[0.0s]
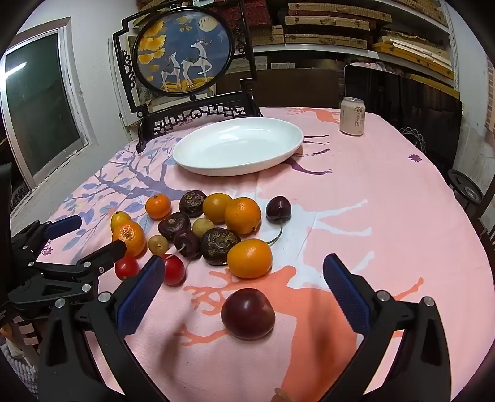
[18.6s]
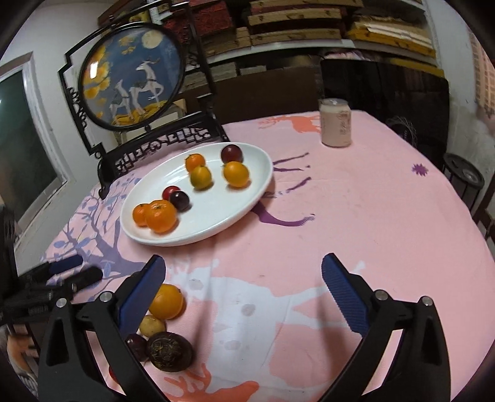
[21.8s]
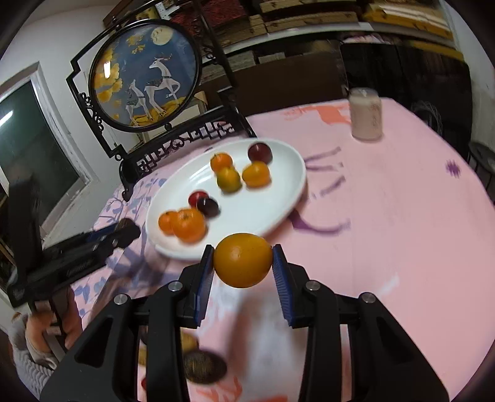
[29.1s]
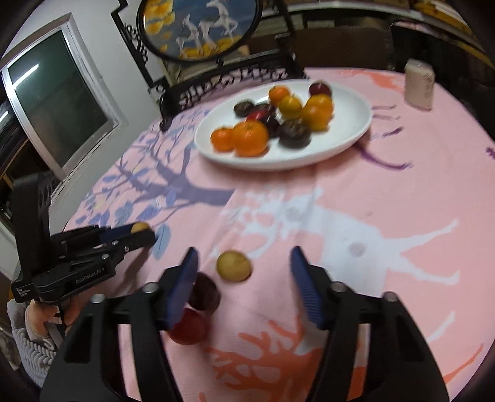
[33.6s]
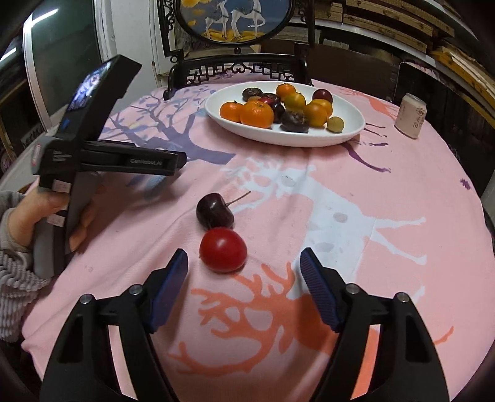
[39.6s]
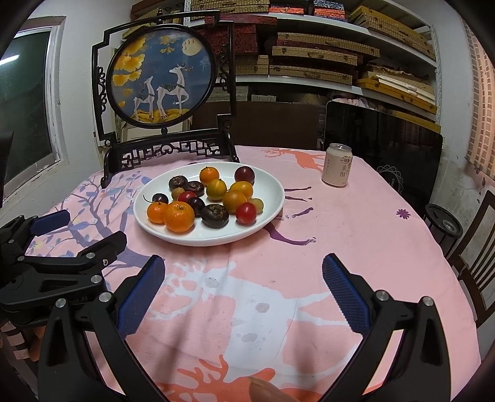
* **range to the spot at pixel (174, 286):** 19.4 cm
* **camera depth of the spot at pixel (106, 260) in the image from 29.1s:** 12.0 cm
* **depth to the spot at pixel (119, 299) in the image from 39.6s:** 6.2 cm
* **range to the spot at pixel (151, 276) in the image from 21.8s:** 23.3 cm
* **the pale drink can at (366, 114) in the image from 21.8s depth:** 25.4 cm
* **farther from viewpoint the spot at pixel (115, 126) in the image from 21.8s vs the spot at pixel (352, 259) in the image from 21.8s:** the spot at pixel (115, 126) in the image from 21.8s
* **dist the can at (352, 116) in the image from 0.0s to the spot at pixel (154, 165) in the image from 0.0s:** 47.6 cm
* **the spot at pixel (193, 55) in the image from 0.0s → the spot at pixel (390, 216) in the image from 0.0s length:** 61.0 cm
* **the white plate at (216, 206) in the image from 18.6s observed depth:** 26.8 cm
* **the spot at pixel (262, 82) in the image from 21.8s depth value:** 95.5 cm
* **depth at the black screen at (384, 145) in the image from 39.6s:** 93.0 cm
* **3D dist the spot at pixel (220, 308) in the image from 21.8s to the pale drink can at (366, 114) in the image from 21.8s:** 36.1 cm
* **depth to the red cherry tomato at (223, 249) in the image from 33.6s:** 11.8 cm
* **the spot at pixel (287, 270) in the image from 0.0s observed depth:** 17.1 cm
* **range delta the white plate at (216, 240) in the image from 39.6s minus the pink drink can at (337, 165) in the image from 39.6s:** -16.3 cm
